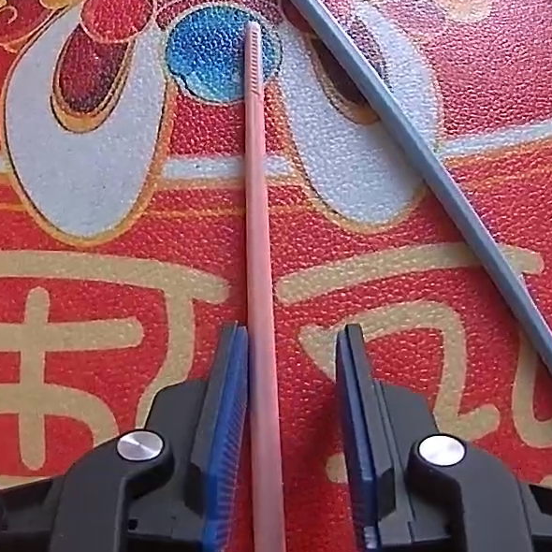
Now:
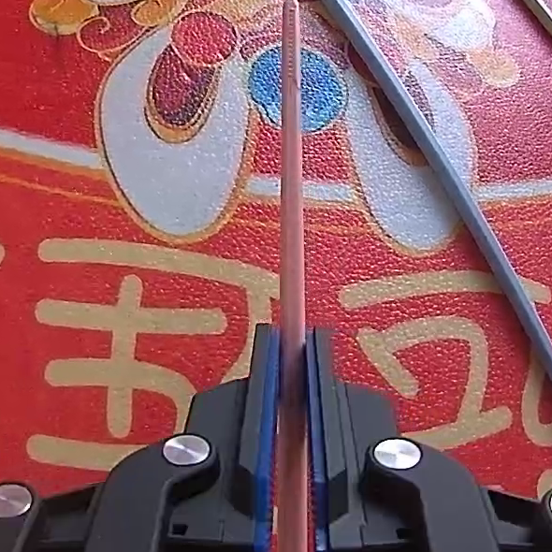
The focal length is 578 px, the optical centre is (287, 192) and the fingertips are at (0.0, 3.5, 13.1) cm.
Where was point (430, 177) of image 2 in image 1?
[384, 136]
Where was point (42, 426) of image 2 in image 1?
out of view
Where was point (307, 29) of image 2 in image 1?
out of view
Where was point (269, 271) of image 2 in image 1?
[191, 268]
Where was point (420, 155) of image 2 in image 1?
[370, 112]
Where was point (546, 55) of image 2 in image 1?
out of view
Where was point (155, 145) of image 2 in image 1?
[62, 137]
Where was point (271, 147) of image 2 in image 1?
[191, 123]
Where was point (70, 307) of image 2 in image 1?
out of view
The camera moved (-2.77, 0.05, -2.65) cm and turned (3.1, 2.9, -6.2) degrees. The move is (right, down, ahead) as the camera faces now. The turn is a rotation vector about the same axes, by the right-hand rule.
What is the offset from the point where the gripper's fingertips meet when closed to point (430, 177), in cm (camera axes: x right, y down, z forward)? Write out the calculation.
In image 1: (384, 136)
Lens distortion: small
Without the rotation = (384, 136) rotated by (-3.1, -2.9, 6.2) degrees = (358, 177)
Parallax in x = 358 - 430 = -72 px
Pixels from centre = 358 - 287 = 71 px
Depth = (focal length * move right - pixels from centre * move ahead) / parallax = (578 * (-2.77) - 71 * (-2.65)) / (-72) = (-1601.06 - (-188.15)) / (-72) = -1412.91 / (-72) = 19.6 cm
Right of the camera ≈ 5.0 cm
Down from the camera ≈ -0.5 cm
From the fingertips = (right, down, depth) - fingertips = (5.0, -0.5, 19.6) - (0.0, 3.5, 13.1) = (5.0, -4.0, 6.5) cm
Between the fingers? no
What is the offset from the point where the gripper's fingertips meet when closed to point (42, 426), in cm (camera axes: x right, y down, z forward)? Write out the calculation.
In image 1: out of view, so can't triangulate
Depth by eye ≈ 12.8 cm
Right of the camera ≈ -6.2 cm
Down from the camera ≈ 5.9 cm
From the fingertips = (right, down, depth) - fingertips = (-6.2, 5.9, 12.8) - (0.0, 3.5, 13.1) = (-6.2, 2.4, -0.3) cm
Between the fingers? no
